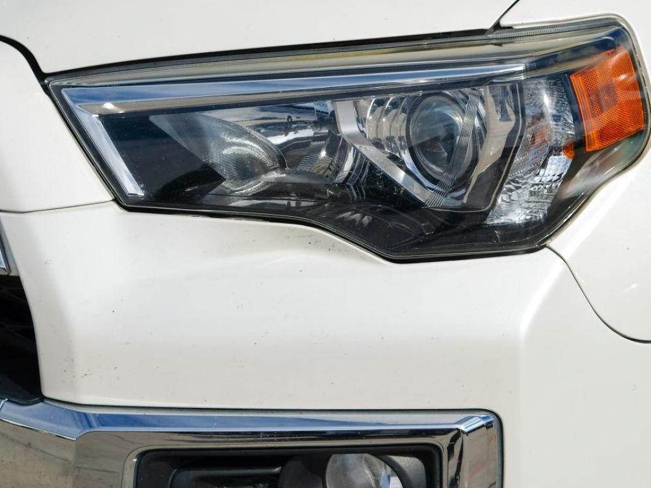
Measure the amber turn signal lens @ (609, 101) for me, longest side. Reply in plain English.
Looks like 0.3 feet.
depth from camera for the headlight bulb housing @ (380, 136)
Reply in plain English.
Somewhere near 5.1 feet.
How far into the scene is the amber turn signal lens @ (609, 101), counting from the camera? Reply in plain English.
5.0 feet, roughly.
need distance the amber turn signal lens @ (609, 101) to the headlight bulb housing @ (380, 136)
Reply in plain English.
About 0.7 feet.
